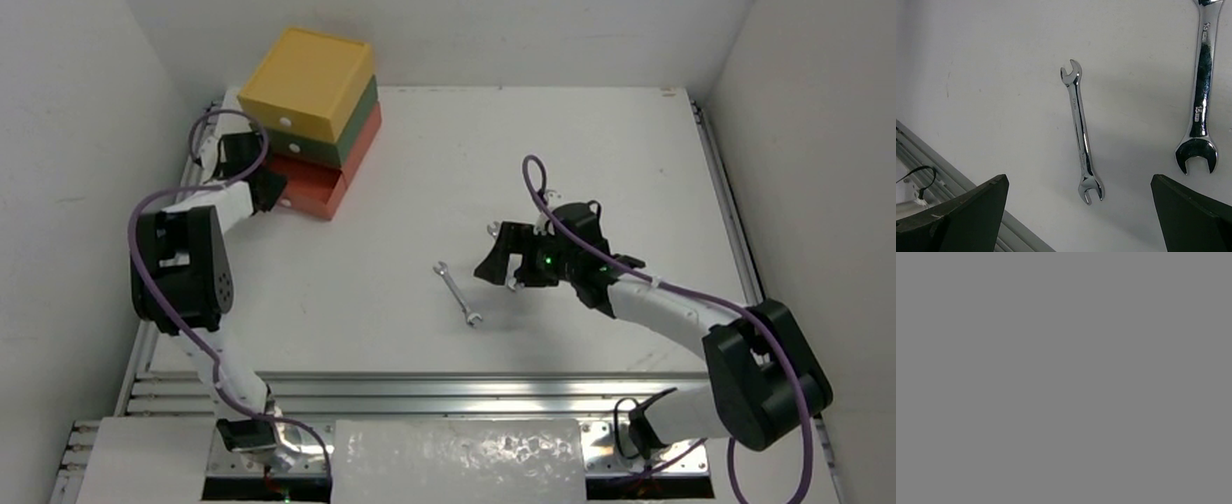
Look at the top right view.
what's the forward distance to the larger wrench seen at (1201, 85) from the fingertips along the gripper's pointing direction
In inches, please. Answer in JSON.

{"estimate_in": 2.9}

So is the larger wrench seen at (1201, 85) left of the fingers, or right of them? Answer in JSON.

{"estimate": "right"}

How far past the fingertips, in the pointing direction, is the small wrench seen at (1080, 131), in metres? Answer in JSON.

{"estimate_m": 0.096}

